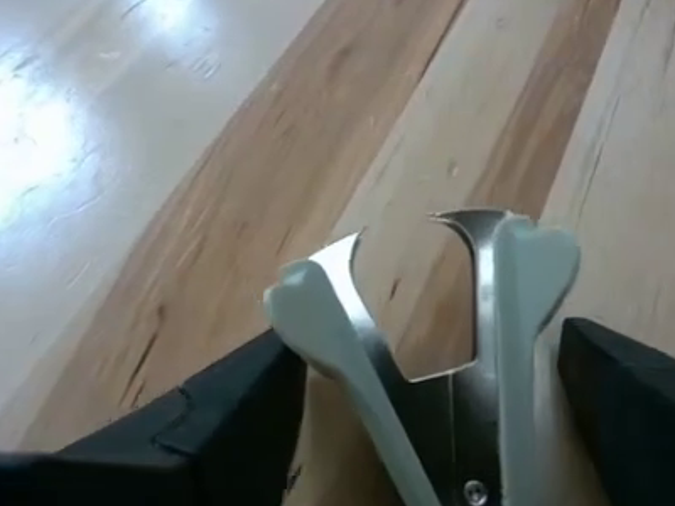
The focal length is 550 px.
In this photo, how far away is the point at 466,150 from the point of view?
135 mm

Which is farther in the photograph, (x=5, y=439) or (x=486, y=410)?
(x=5, y=439)

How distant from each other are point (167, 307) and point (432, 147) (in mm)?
74

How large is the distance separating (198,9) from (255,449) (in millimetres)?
148

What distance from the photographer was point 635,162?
126 mm

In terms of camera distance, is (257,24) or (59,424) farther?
(257,24)

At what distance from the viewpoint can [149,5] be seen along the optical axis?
0.18 metres

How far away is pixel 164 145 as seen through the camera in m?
0.15

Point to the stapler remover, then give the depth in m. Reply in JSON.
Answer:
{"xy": [475, 430], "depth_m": 0.085}

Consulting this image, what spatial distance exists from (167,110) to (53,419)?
0.09 meters

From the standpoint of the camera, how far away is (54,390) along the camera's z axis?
11.9cm

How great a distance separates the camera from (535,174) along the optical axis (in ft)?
0.42

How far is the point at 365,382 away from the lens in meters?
0.09

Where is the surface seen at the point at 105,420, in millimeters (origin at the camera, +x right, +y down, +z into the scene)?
(-47, 34, 114)

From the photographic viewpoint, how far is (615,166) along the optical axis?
0.416ft

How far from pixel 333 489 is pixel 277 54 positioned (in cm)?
12.0

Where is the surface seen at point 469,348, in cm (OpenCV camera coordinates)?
(2.7, 2.0, 11.0)
